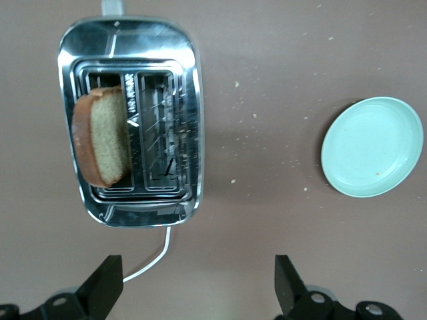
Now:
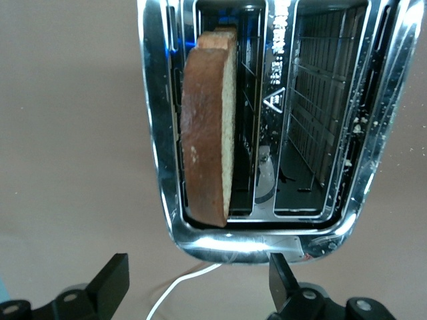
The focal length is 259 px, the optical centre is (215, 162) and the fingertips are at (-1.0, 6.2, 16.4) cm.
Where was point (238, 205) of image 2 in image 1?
[125, 184]
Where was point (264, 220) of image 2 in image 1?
[142, 193]
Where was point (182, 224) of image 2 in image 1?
[92, 199]
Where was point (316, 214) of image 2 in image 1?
[176, 190]
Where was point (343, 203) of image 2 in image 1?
[187, 180]
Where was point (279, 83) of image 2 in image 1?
[134, 111]
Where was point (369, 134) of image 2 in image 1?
[188, 137]
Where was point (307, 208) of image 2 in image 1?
[169, 186]
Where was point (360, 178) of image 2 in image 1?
[191, 162]
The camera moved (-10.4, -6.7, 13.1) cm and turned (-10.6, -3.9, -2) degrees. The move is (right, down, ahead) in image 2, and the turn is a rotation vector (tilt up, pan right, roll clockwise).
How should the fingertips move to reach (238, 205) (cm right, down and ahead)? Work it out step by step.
Same point in image 1: (125, 184)
Lens distortion: small
With the camera's turn undone = (125, 184) rotated by (10.6, 3.9, 2) degrees = (144, 133)
Parallax in x = 144 − 238 = -94 px
Pixels from centre = 144 − 215 = -71 px
Depth = (focal length × move right − pixels from centre × move ahead) / parallax = (259 × (-10.4) − (-71) × 13.1) / (-94) = (-2693.6 − (-930.1)) / (-94) = -1763.5 / (-94) = 18.8 cm
Right of the camera = (x − centre x) × depth / focal length = (238 − 215) × 18.8 / 259 = 1.7 cm
Down from the camera = (y − centre y) × depth / focal length = (205 − 162) × 18.8 / 259 = 3.1 cm
Offset = (right, down, depth) − fingertips = (1.7, 3.1, 18.8) − (-1.0, 6.2, 16.4) = (2.7, -3.1, 2.4) cm
If I closed now, would that point be between the fingertips? no
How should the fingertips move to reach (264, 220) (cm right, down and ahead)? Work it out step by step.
Same point in image 1: (142, 193)
Lens distortion: small
With the camera's turn undone = (142, 193) rotated by (10.6, 3.9, 2) degrees = (161, 143)
Parallax in x = 161 − 264 = -103 px
Pixels from centre = 161 − 215 = -54 px
Depth = (focal length × move right − pixels from centre × move ahead) / parallax = (259 × (-10.4) − (-54) × 13.1) / (-103) = (-2693.6 − (-707.4)) / (-103) = -1986.2 / (-103) = 19.3 cm
Right of the camera = (x − centre x) × depth / focal length = (264 − 215) × 19.3 / 259 = 3.7 cm
Down from the camera = (y − centre y) × depth / focal length = (220 − 162) × 19.3 / 259 = 4.3 cm
Offset = (right, down, depth) − fingertips = (3.7, 4.3, 19.3) − (-1.0, 6.2, 16.4) = (4.7, -1.9, 2.9) cm
If I closed now, would that point be between the fingertips? no
